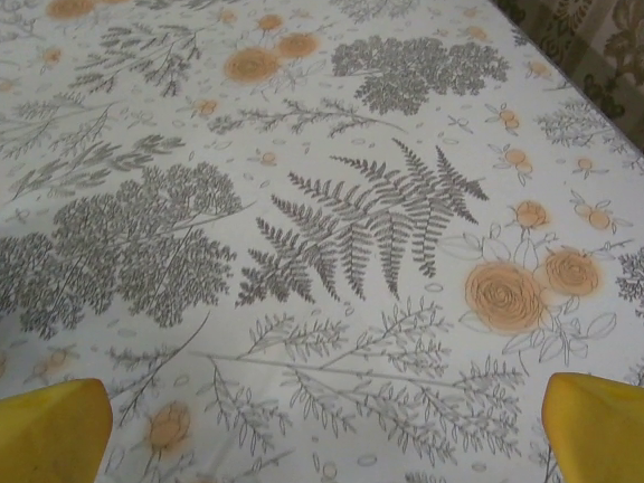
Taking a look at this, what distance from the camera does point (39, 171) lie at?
27.2 cm

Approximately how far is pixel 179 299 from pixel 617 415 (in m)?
0.197

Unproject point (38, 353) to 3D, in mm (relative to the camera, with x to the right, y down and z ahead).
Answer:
(-139, 55, 212)

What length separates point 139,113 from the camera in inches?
11.72

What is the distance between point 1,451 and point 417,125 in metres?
0.273

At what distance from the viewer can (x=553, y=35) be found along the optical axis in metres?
0.383

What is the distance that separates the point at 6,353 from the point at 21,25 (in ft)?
0.943

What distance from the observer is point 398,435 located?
19.3 cm

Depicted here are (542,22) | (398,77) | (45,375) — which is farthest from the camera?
(542,22)

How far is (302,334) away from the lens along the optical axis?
21.7cm

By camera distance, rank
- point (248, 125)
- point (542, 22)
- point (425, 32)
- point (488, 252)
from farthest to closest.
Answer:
point (542, 22) → point (425, 32) → point (248, 125) → point (488, 252)

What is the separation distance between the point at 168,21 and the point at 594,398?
38.7cm

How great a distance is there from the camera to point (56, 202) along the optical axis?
0.259 m

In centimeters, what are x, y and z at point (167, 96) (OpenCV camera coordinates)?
(-11.0, -10.3, 30.6)

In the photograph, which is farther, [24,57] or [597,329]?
[24,57]

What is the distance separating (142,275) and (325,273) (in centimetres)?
9.8

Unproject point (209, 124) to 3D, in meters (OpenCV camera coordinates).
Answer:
(-0.076, -0.079, 0.292)

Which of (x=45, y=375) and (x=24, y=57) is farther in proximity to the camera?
(x=24, y=57)

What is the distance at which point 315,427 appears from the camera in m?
0.195

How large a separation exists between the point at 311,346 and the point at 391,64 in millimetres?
221

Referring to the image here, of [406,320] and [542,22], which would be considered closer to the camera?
[406,320]

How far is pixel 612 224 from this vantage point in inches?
9.77

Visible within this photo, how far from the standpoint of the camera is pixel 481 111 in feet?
0.974
